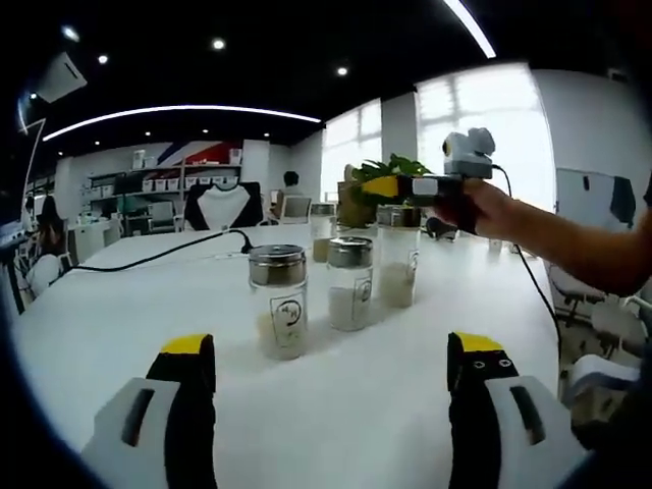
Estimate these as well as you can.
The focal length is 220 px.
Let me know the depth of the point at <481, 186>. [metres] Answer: From the lens, the point at <481, 186> is about 0.214 m away.
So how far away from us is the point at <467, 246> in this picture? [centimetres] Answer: The depth of the point at <467, 246> is 70.2 cm.
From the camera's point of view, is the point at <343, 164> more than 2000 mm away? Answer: Yep.
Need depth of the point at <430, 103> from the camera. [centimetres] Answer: The point at <430, 103> is at a depth of 214.4 cm.
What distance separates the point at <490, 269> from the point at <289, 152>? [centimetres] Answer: The Euclidean distance from the point at <490, 269> to the point at <289, 152> measures 577.5 cm.
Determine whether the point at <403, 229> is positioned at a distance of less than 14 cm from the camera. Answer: Nope.
